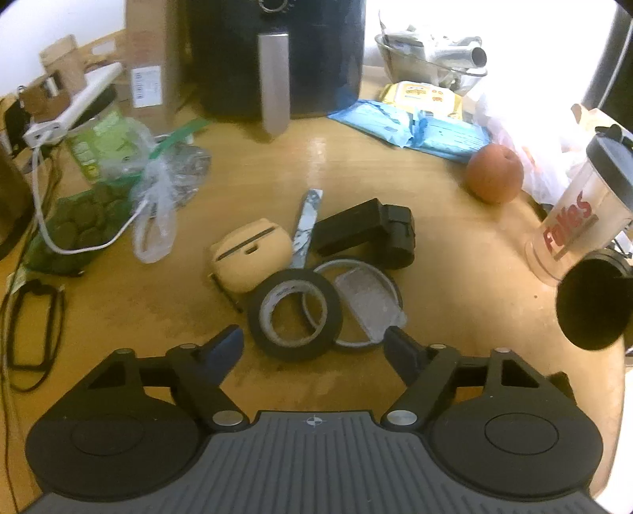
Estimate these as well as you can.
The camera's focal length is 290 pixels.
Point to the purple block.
No purple block visible.
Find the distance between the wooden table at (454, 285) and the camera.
26.4 centimetres.
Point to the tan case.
(247, 257)
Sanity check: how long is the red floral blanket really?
Red floral blanket not found.
